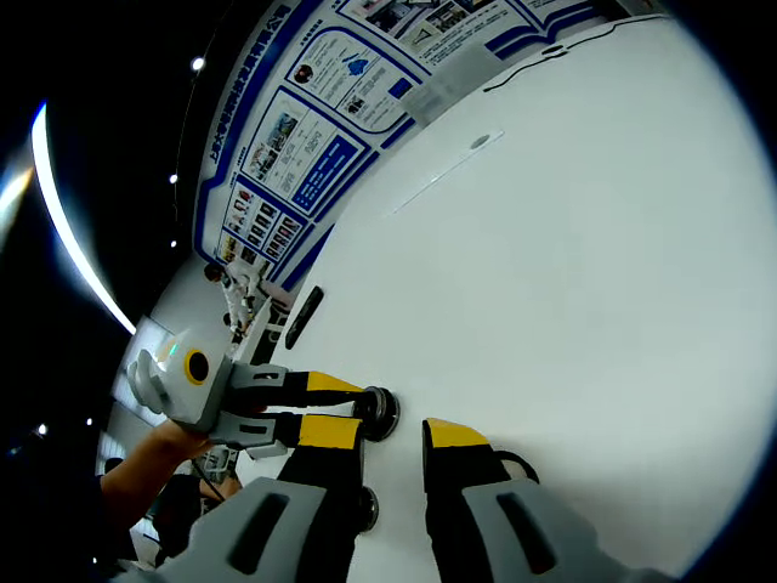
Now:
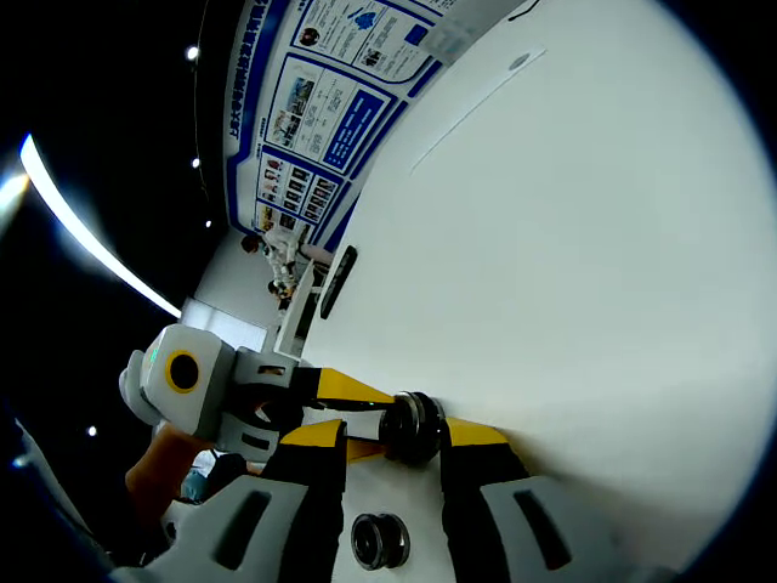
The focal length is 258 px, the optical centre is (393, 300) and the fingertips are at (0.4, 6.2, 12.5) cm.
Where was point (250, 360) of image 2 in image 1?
[246, 369]
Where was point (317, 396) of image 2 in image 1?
[307, 390]
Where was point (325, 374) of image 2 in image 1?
[312, 376]
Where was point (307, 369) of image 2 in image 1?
[297, 373]
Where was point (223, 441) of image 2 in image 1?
[220, 433]
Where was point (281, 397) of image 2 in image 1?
[274, 396]
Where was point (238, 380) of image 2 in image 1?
[235, 385]
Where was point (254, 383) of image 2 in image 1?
[250, 386]
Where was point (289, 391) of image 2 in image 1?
[282, 390]
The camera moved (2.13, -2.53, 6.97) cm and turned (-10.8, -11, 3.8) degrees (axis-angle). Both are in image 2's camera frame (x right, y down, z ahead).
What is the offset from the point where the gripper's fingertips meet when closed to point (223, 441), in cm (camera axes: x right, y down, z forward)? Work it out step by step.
Match in image 1: (220, 433)
Lens distortion: too large to triangulate
Depth ≈ 13.2 cm
Right of the camera ≈ -12.0 cm
Down from the camera ≈ 9.9 cm
From the fingertips = (right, down, depth) - fingertips = (-12.0, 9.9, 13.2) - (0.4, 6.2, 12.5) = (-12.4, 3.7, 0.7) cm
Between the fingers? no
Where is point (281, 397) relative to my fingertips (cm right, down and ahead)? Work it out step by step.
Match in image 1: (274, 396)
Lens distortion: large, but it mostly cancels out here
Corrected for the turn = (274, 396) rotated by (10.8, 11, -3.8) degrees = (338, 345)
Parallax in x = 338 - 281 = 57 px
Pixels from centre = 338 - 393 = -55 px
Depth = (focal length * move right - pixels from centre * move ahead) / parallax = (258 * 2.13 - (-55) * 6.97) / 57 = (549.54 - (-383.35)) / 57 = 932.89 / 57 = 16.4 cm
Right of the camera ≈ -8.1 cm
Down from the camera ≈ 7.0 cm
From the fingertips = (right, down, depth) - fingertips = (-8.1, 7.0, 16.4) - (0.4, 6.2, 12.5) = (-8.5, 0.8, 3.9) cm
Between the fingers? no
